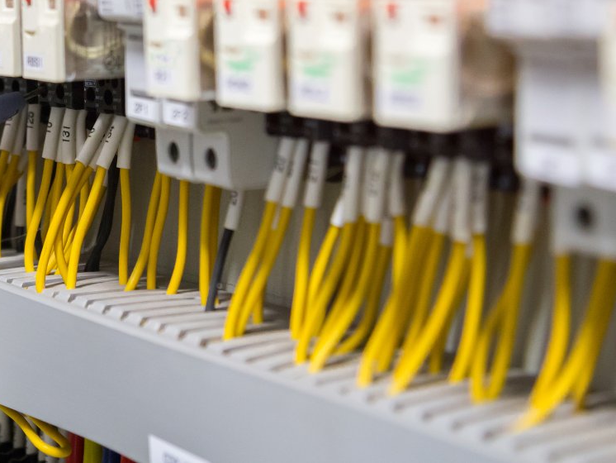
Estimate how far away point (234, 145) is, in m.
0.619
